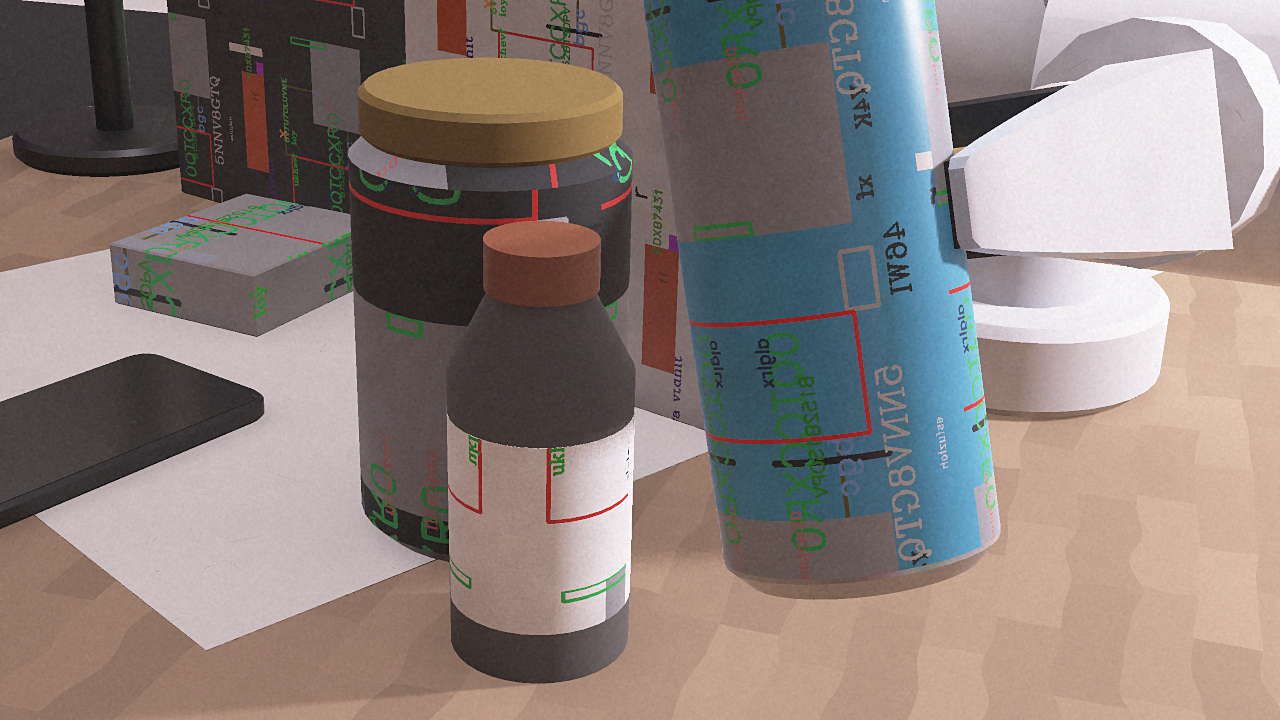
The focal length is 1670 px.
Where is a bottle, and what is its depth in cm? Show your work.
Position in the image: (540, 463)
Edges: (541, 221), (541, 682)
Apparent size = 682 - 221 = 461 px
True size ≈ 12.2 cm
Depth = focal length · true size / apparent size = 1670 · 12.2 / 461 = 44.2 cm
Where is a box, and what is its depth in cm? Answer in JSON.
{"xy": [237, 264], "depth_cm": 66.8}
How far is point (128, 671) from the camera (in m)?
0.444
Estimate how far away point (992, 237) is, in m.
0.302
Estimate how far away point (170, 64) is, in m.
5.011
